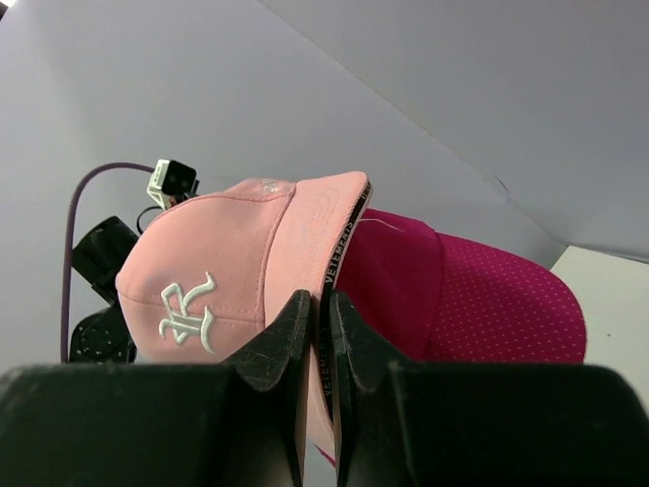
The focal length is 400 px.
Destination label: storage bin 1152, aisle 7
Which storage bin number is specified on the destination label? The destination label specifies storage bin 1152.
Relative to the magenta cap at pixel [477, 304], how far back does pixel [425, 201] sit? Pixel [425, 201] is more remote from the camera than the magenta cap at pixel [477, 304] by 48.3 cm.
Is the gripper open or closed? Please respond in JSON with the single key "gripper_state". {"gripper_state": "closed"}
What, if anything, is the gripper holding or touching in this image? The gripper is holding a light pink cap by its edge between its two black fingers.
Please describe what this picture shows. The picture shows a black two-fingered gripper at a light pink cap with white embroidery, with a magenta cap behind it and pale grey surfaces in the background.
